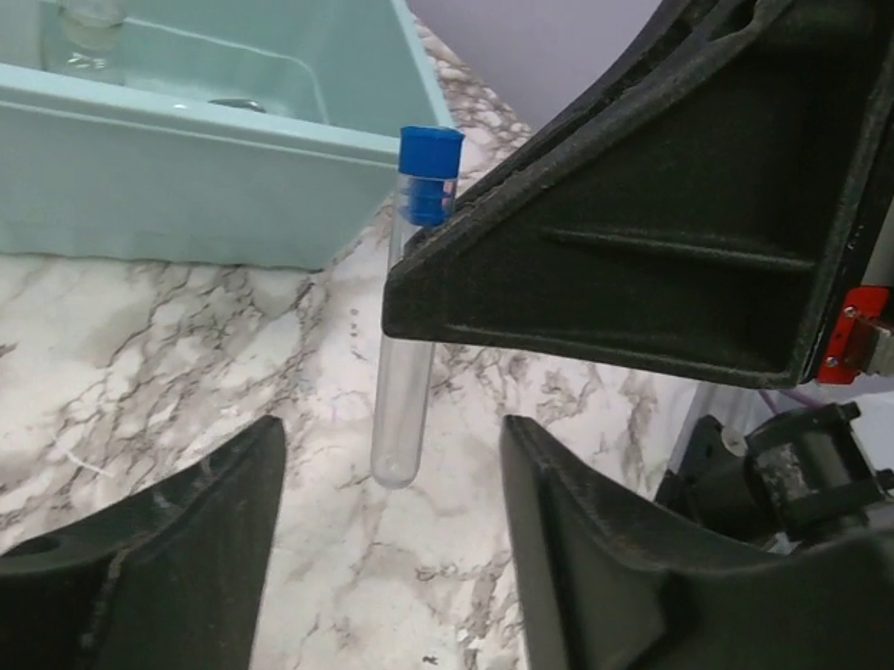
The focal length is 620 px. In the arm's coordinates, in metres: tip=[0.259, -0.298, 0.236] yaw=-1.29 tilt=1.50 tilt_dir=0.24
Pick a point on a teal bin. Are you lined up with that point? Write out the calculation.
Teal bin: at (25, 161)
Going straight down, the gripper lands at: (210, 616)
Gap right in the picture ≈ -0.132 m
Gap up in the picture ≈ 0.159 m
Picture right, in the arm's axes = (cos(yaw), sin(yaw)) = (cos(-1.29), sin(-1.29)) = (0.277, -0.961)
Picture up, in the arm's axes = (-sin(yaw), cos(yaw)) = (0.961, 0.277)
Move = gap right × picture right + gap up × picture up = -0.132 × (0.277, -0.961) + 0.159 × (0.961, 0.277) = (0.116, 0.171) m
New position = tip + move = (0.259, -0.298) + (0.116, 0.171) = (0.375, -0.127) m
Length of the move = √(0.116² + 0.171²) = 0.207 m
Lined up (within 0.02 m)? 0.207 ≥ 0.02, so no
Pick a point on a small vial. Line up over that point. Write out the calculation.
Small vial: at (79, 42)
Going straight down, the gripper lands at: (210, 616)
Gap right in the picture ≈ -0.145 m
Gap up in the picture ≈ 0.280 m
Picture right, in the arm's axes = (cos(yaw), sin(yaw)) = (cos(-1.29), sin(-1.29)) = (0.277, -0.961)
Picture up, in the arm's axes = (-sin(yaw), cos(yaw)) = (0.961, 0.277)
Move = gap right × picture right + gap up × picture up = -0.145 × (0.277, -0.961) + 0.280 × (0.961, 0.277) = (0.229, 0.217) m
New position = tip + move = (0.259, -0.298) + (0.229, 0.217) = (0.488, -0.081) m
Length of the move = √(0.229² + 0.217²) = 0.315 m
Lined up to begin with (within 0.02 m)? 0.315 ≥ 0.02, so no
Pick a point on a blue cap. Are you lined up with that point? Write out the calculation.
Blue cap: at (431, 144)
Going straight down, the gripper lands at: (210, 616)
Gap right in the picture ≈ -0.017 m (as if seen from straight overhead; perspective puts the point's pixel right of the landing spot)
Gap up in the picture ≈ 0.033 m
Picture right, in the arm's axes = (cos(yaw), sin(yaw)) = (cos(-1.29), sin(-1.29)) = (0.277, -0.961)
Picture up, in the arm's axes = (-sin(yaw), cos(yaw)) = (0.961, 0.277)
Move = gap right × picture right + gap up × picture up = -0.017 × (0.277, -0.961) + 0.033 × (0.961, 0.277) = (0.027, 0.025) m
New position = tip + move = (0.259, -0.298) + (0.027, 0.025) = (0.286, -0.273) m
Length of the move = √(0.027² + 0.025²) = 0.037 m
Lined up (within 0.02 m)? 0.037 ≥ 0.02, so no
